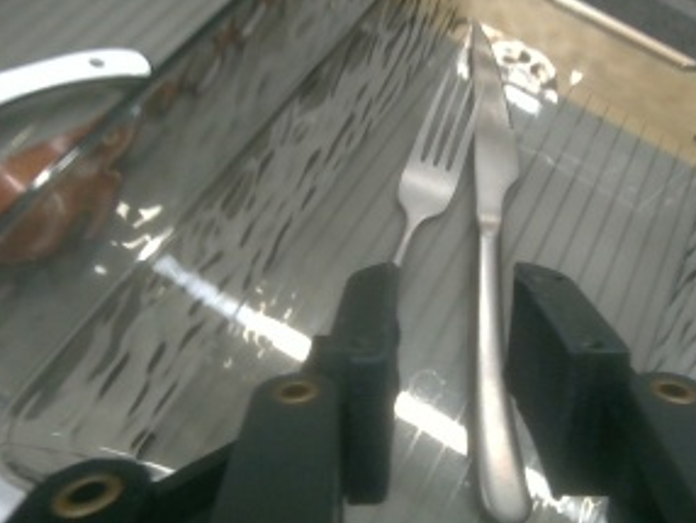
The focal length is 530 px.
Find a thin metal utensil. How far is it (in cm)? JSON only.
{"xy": [441, 142], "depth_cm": 24.0}
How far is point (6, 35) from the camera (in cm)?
23.0
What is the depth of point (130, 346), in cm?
13.7
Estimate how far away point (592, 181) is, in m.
0.245
